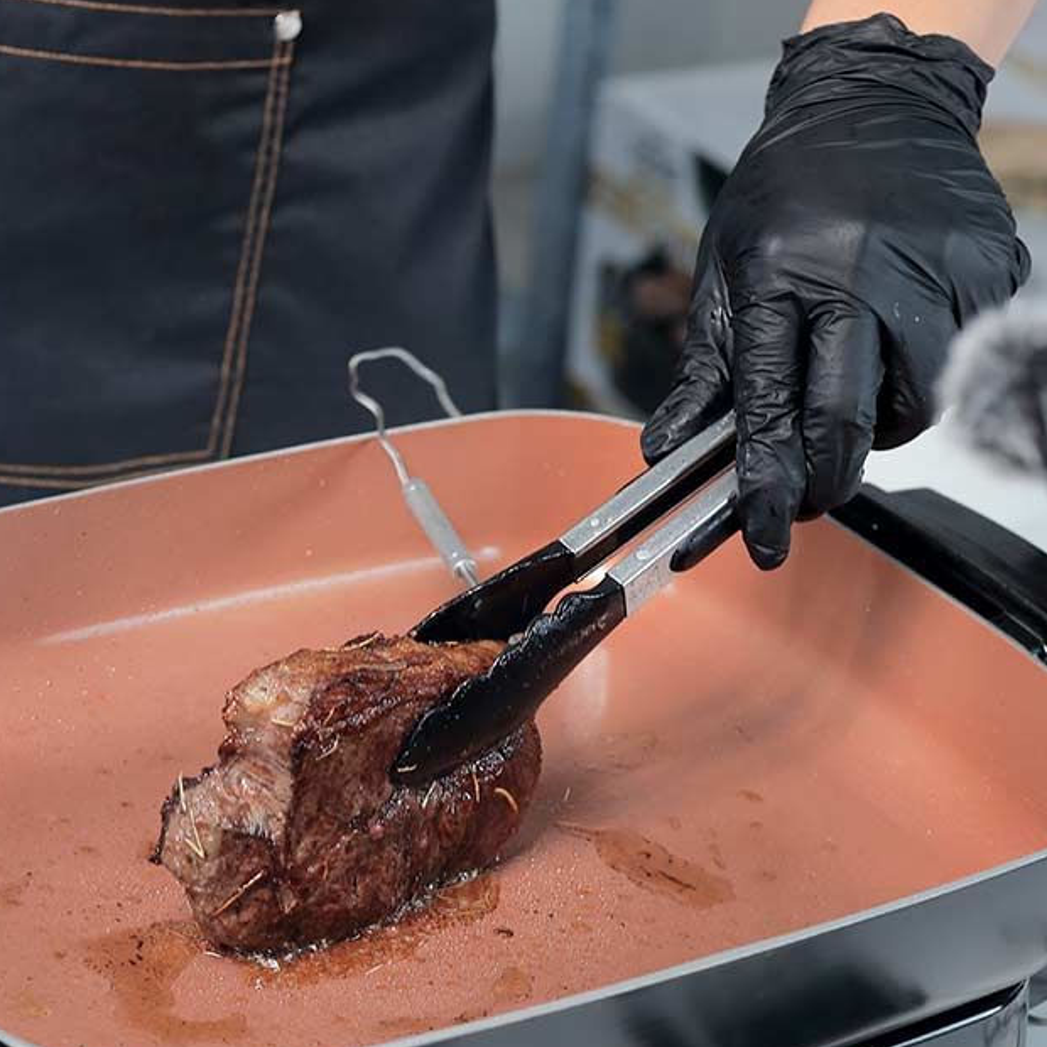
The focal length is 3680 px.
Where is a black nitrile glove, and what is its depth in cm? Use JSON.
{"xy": [840, 269], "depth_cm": 106.8}
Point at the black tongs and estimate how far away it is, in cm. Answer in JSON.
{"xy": [585, 618], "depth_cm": 103.7}
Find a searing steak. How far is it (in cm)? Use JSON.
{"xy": [338, 797], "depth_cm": 103.0}
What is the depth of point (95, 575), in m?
1.124
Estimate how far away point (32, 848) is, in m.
1.050
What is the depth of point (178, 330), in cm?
137.4
